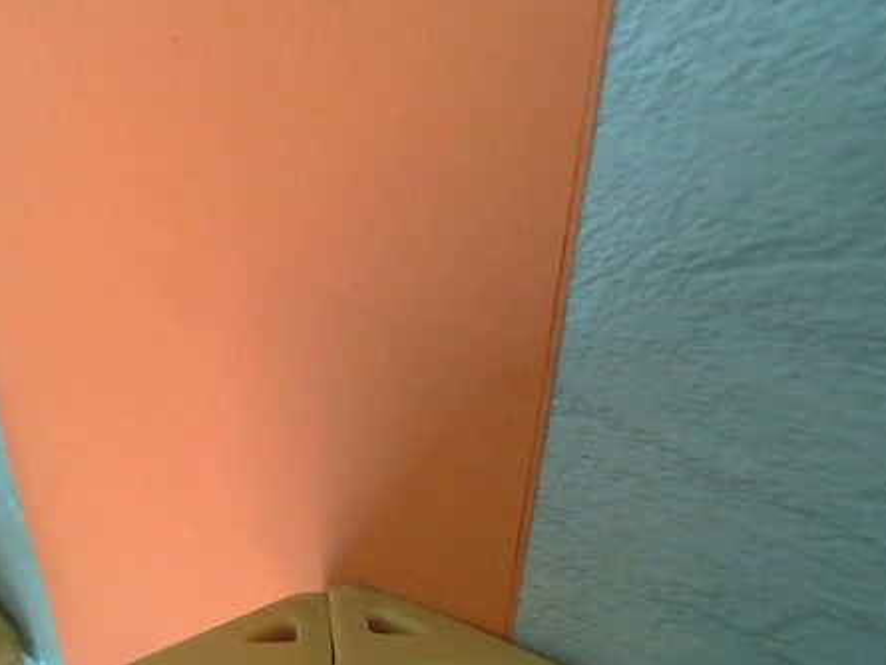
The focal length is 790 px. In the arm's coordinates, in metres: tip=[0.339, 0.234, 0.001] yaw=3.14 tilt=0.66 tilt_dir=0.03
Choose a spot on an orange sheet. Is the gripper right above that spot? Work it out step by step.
Orange sheet: at (255, 118)
Going straight down, the gripper lands at: (343, 624)
Error right in the picture ~ -0.007 m
Error up in the picture ~ 0.059 m
Picture right, in the arm's axes = (cos(yaw), sin(yaw)) = (cos(3.14), sin(3.14)) = (-1.000, 0.002)
Picture up, in the arm's axes = (-sin(yaw), cos(yaw)) = (-0.002, -1.000)
Move = error right * picture right + error up * picture up = -0.007 * (-1.000, 0.002) + 0.059 * (-0.002, -1.000) = (0.007, -0.059) m
Goal = tip + move = (0.339, 0.234) + (0.007, -0.059) = (0.346, 0.175) m
Distance to move = sqrt(0.007**2 + (-0.059)**2) = 0.059 m
Lined up (within 0.02 m)? 0.059 >= 0.02, so no
